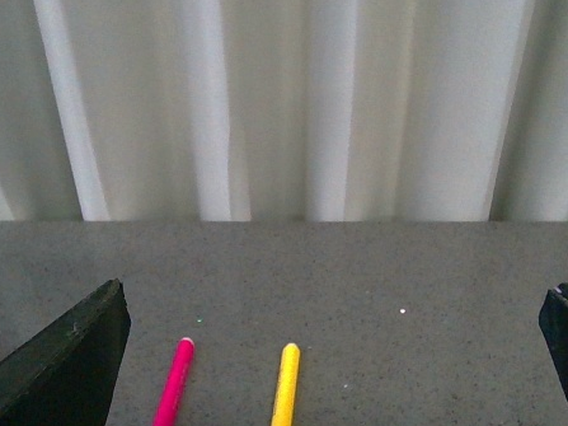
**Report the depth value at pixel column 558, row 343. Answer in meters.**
0.095 m

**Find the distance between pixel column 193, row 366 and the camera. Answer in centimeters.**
45.1 cm

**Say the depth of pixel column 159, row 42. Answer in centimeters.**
56.4 cm

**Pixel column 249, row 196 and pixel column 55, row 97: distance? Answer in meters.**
0.265 m

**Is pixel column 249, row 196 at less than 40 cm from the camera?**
No

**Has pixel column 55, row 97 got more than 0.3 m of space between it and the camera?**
Yes

